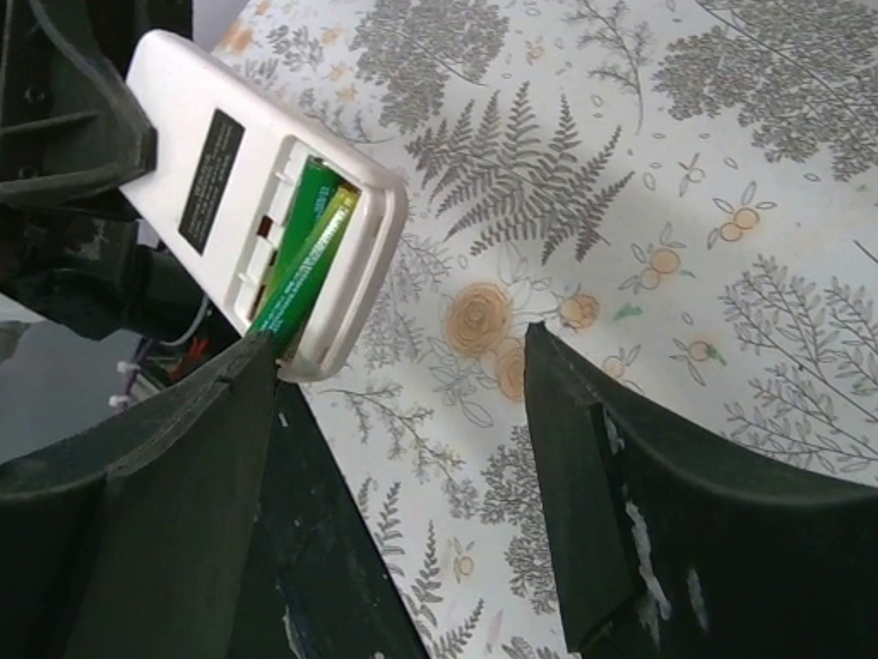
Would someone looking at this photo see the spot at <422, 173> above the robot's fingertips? yes
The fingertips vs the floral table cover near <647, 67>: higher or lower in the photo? lower
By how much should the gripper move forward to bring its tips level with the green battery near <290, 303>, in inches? 0.3
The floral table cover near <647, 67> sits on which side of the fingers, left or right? right
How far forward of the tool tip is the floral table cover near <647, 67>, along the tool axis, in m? 0.207
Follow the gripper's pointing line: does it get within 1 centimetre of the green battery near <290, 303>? no
